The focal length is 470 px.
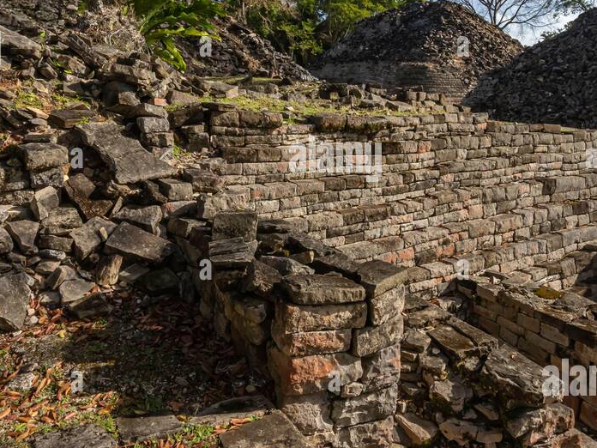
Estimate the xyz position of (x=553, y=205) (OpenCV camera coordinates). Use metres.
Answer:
(4.27, -0.32, 7.51)

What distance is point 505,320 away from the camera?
5.24 meters

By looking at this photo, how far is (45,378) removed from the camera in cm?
326

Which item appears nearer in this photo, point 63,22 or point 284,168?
point 284,168

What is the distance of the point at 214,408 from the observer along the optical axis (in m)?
3.04

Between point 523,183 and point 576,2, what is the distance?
118ft

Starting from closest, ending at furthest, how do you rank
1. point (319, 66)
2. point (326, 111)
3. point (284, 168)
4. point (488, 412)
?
point (488, 412)
point (284, 168)
point (326, 111)
point (319, 66)

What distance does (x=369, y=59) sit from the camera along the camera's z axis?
23392 millimetres

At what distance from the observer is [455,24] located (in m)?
23.5

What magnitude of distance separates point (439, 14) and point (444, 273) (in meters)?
21.9

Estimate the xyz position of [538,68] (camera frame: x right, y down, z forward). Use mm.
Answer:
(11096, -7199, 20506)

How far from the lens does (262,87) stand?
10320mm

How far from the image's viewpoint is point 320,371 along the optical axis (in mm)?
2980

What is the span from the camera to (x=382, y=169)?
21.6ft

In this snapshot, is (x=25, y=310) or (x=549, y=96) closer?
(x=25, y=310)

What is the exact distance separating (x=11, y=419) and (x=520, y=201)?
7.12m

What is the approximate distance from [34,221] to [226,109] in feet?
8.04

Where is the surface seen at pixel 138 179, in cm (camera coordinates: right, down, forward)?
(-156, -46, 482)

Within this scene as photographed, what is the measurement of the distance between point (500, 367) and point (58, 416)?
10.0 ft

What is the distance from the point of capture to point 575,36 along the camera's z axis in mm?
21040

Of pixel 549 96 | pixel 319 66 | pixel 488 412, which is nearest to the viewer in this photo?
pixel 488 412

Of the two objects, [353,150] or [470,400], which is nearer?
[470,400]

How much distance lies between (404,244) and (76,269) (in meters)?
3.59
